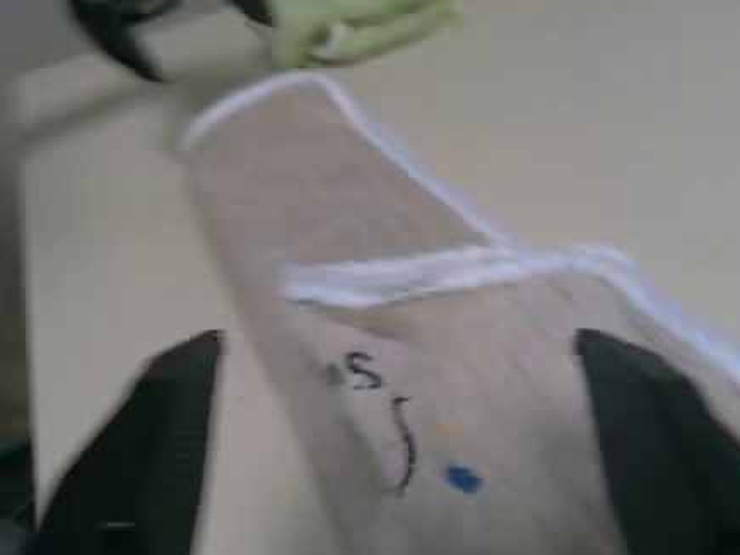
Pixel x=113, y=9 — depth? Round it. 39cm
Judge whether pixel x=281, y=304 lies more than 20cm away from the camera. yes
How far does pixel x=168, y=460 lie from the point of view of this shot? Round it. 10cm
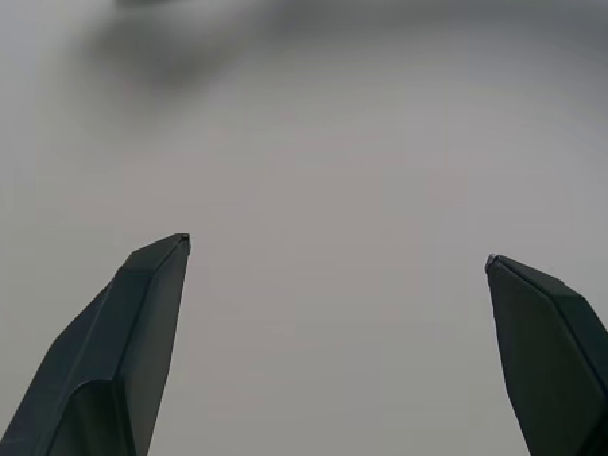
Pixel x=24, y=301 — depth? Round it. 28cm
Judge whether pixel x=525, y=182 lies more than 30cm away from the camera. no
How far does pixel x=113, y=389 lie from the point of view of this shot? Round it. 8cm
